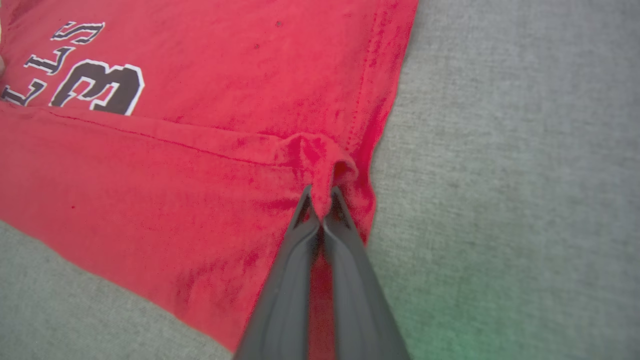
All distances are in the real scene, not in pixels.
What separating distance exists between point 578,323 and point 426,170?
6.9 cm

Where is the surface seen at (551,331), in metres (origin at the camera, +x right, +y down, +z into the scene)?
(0.075, 0.050, 0.073)

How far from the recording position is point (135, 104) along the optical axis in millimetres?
137

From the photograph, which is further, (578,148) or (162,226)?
(162,226)

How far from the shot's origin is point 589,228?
0.079 m

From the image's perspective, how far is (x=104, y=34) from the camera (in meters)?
0.172

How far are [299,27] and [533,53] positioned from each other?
0.363 ft

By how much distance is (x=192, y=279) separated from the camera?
10.0 centimetres

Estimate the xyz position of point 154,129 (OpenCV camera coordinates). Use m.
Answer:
(-0.087, -0.025, 0.127)

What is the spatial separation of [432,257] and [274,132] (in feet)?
0.272

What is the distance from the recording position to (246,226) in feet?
0.335

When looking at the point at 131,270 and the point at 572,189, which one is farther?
the point at 131,270

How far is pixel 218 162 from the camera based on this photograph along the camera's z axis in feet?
0.374

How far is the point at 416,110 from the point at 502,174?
41 mm

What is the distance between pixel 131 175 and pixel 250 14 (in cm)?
11.2

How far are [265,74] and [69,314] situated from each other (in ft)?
0.507

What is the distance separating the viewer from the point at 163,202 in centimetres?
11.4

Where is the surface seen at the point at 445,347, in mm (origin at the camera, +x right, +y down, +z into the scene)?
(42, 57, 78)

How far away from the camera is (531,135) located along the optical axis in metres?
0.091

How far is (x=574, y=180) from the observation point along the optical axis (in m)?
0.084

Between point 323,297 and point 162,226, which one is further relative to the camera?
point 162,226
